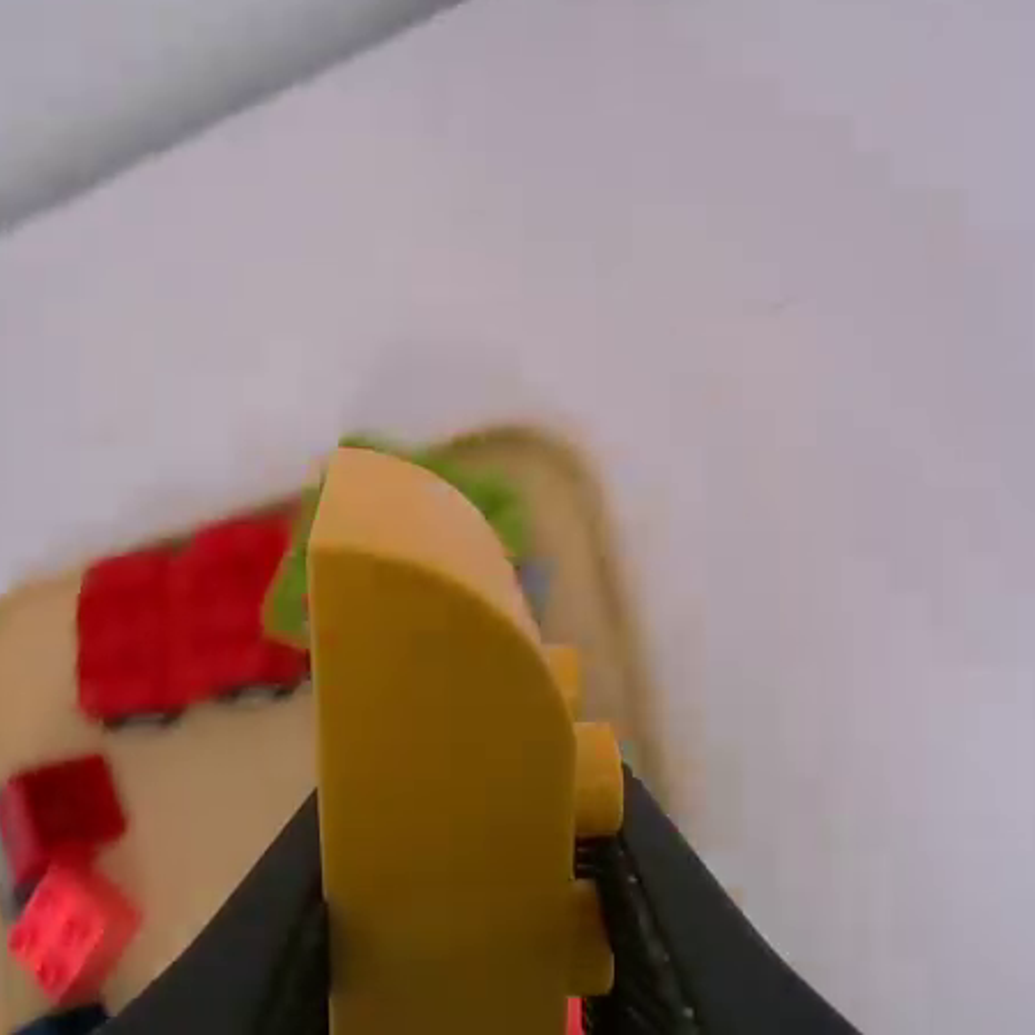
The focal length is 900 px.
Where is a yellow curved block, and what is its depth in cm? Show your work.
Position in the image: (456, 907)
Edges: (320, 749), (574, 734)
Size in the image = √((574 - 320)² + (749 - 734)²) = 254 px
Physical size ≈ 1.8 cm
Distance from the camera = focal length · physical size / size in the image = 900 · 1.8 / 254 = 6.4 cm
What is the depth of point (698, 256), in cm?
29.9
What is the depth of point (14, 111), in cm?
41.0
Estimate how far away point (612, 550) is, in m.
0.278
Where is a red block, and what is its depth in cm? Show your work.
Position in the image: (72, 932)
Edges: (25, 906), (115, 961)
Size in the image = √((115 - 25)² + (961 - 906)²) = 105 px
Physical size ≈ 3.6 cm
Distance from the camera = focal length · physical size / size in the image = 900 · 3.6 / 105 = 30.9 cm
